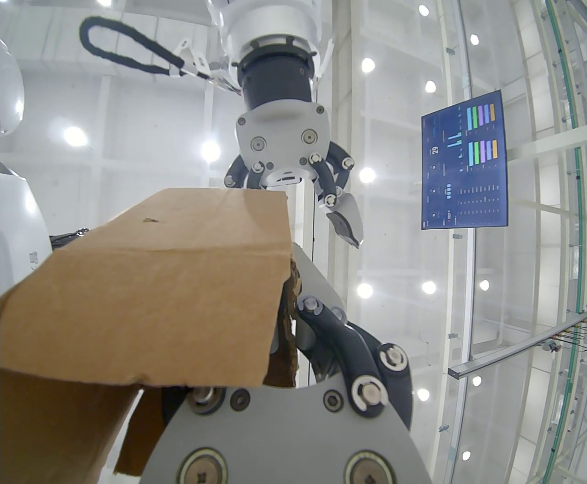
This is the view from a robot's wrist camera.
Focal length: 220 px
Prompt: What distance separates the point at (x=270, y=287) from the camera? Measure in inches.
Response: 2.5 in

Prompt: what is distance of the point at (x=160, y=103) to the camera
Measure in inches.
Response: 198.3 in

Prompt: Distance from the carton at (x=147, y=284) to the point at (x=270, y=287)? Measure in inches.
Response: 1.4 in

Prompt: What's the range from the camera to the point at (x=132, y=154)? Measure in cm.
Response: 504.5 cm

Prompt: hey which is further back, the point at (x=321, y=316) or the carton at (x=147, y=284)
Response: the point at (x=321, y=316)

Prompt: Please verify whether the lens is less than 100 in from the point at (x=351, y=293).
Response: no

